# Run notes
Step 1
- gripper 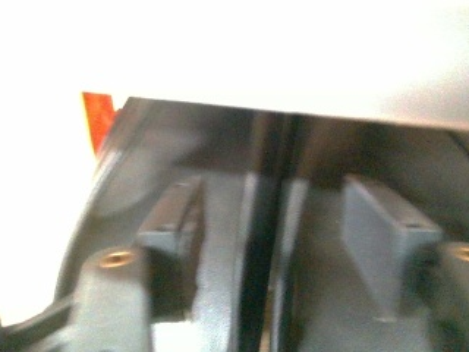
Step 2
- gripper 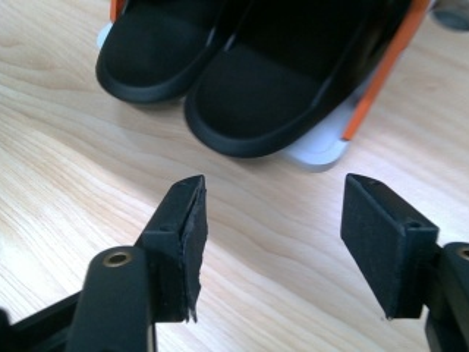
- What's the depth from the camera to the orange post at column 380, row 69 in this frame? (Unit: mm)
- Maybe 200 millimeters.
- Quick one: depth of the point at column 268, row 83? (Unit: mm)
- Roughly 225 millimeters from the viewpoint.
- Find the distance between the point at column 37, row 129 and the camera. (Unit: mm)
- Maybe 268 millimeters.
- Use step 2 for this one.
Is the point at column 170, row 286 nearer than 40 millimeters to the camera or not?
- no
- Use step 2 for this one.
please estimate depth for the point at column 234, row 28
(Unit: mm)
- I'd estimate 250 millimeters.
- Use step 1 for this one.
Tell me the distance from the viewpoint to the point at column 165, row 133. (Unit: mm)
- Roughly 166 millimeters.
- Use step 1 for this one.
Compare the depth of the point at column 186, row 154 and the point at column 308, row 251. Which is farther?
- Probably the point at column 186, row 154.
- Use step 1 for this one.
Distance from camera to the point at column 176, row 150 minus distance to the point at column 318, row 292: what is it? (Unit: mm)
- Roughly 38 millimeters farther from the camera.
